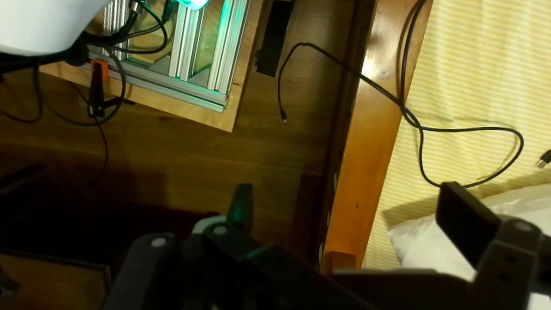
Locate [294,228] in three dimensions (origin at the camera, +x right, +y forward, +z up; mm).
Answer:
(94, 1714, -366)

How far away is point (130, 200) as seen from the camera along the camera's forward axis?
1778 mm

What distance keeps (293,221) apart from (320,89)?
677 mm

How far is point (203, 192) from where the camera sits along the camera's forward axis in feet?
5.58

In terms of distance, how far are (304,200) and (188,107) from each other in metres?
1.05

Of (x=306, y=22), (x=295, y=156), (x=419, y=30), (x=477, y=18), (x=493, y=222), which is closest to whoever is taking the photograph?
(x=493, y=222)

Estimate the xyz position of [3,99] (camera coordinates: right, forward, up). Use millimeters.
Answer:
(-1261, 1626, 256)

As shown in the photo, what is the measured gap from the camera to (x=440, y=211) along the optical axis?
158mm

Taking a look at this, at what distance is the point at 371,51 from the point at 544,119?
12.27 inches

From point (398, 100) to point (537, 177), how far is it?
310 millimetres

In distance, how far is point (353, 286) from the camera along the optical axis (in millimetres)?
90

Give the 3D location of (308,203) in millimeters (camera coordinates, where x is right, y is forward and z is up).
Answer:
(160, 1644, -230)

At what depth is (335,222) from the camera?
528 millimetres

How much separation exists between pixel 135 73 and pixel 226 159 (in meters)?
0.98

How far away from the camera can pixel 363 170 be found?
19.20 inches

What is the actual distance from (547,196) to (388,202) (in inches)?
9.25

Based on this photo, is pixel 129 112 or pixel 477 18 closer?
pixel 477 18

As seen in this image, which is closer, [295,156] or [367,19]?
[367,19]

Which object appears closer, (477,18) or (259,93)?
(477,18)

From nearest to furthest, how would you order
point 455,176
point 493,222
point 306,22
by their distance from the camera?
point 493,222 < point 455,176 < point 306,22

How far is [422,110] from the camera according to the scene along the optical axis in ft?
1.75

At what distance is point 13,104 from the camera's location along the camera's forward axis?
163.0 centimetres

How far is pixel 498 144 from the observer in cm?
53.9
